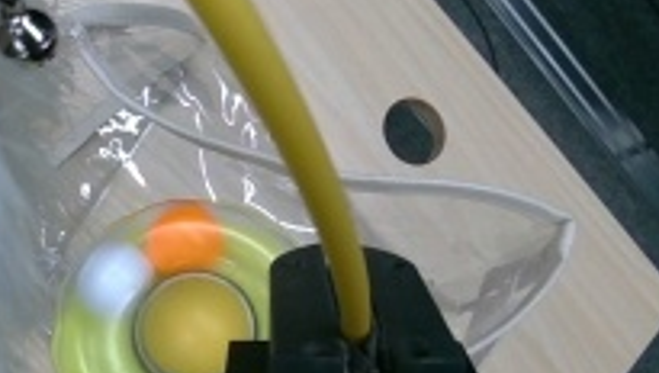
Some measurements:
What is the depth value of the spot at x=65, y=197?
About 0.417m.
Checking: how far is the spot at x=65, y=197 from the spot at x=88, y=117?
About 0.053m.
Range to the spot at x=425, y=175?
About 0.518m.
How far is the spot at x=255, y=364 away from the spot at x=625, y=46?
About 1.517m.
